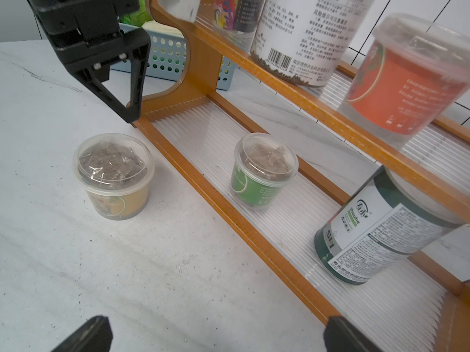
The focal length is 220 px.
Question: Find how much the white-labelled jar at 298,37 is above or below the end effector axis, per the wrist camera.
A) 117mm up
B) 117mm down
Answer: A)

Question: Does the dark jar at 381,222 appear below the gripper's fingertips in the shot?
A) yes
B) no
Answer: B)

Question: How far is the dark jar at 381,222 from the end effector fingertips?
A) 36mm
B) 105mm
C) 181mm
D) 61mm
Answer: C)

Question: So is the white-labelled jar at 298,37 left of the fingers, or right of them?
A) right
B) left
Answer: A)

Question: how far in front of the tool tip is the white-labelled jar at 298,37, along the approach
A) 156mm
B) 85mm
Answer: A)

